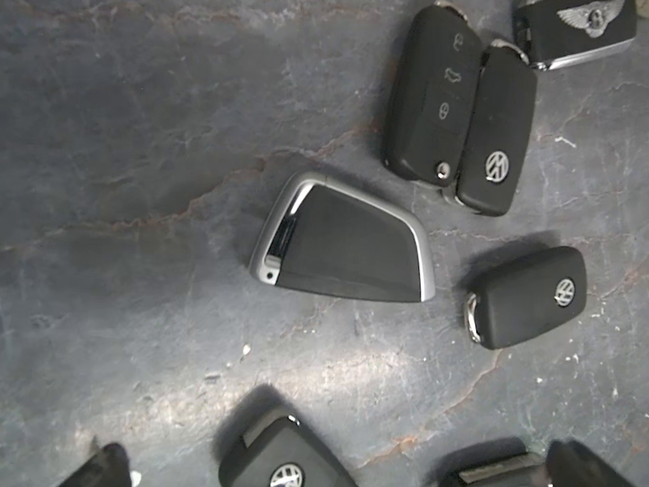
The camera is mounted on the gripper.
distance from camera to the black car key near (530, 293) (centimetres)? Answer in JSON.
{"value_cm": 20.0}
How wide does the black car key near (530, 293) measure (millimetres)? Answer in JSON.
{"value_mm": 37}
